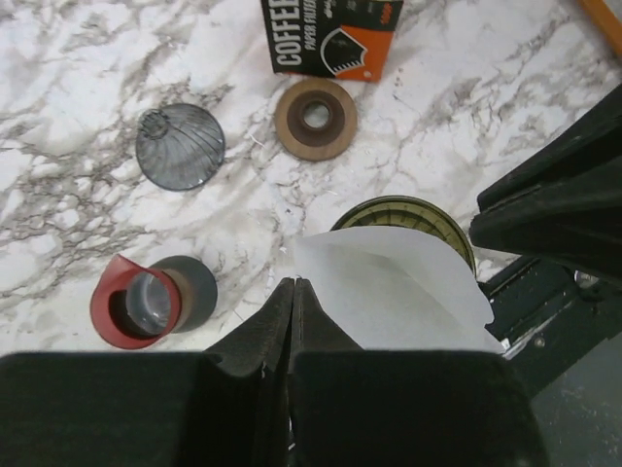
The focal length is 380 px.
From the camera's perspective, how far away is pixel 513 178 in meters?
0.14

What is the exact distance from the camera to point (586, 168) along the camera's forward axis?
0.12 m

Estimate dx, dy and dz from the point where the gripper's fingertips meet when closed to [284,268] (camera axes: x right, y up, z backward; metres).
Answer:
(-0.030, -0.017, -0.313)

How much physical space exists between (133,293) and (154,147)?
0.18 m

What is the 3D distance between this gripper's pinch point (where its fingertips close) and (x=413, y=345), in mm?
121

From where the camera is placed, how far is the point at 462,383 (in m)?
0.03

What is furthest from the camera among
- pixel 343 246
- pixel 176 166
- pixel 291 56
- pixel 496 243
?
pixel 176 166

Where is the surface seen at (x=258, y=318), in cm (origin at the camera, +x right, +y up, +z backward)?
(-1.5, -2.1, -10.2)

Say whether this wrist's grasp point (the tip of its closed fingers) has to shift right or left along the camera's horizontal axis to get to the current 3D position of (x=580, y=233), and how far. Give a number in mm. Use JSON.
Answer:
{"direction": "right", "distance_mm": 90}

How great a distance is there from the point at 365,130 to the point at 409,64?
0.334 ft

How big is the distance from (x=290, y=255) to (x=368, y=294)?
23.1 cm

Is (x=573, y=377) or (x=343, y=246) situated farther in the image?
(x=573, y=377)

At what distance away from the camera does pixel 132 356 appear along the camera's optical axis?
3.4 cm

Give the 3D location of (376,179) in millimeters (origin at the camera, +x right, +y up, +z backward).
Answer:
(76, 72, -468)

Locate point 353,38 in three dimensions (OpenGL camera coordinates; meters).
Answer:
(0.041, 0.208, -0.395)

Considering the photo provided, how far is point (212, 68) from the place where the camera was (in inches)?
18.59

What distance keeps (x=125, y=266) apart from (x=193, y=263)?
0.342 feet

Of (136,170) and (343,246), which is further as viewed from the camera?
(136,170)

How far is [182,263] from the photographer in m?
0.42

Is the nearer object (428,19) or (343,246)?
(343,246)

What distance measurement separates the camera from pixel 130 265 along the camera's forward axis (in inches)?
13.28

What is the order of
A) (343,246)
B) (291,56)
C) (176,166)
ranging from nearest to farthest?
(343,246) → (291,56) → (176,166)

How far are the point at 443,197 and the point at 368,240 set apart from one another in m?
0.27

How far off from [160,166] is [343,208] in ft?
0.75

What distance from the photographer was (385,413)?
0.099 feet

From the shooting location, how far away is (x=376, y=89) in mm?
473

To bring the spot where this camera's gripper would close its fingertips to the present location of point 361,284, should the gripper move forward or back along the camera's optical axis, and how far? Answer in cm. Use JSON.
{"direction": "forward", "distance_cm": 9.3}
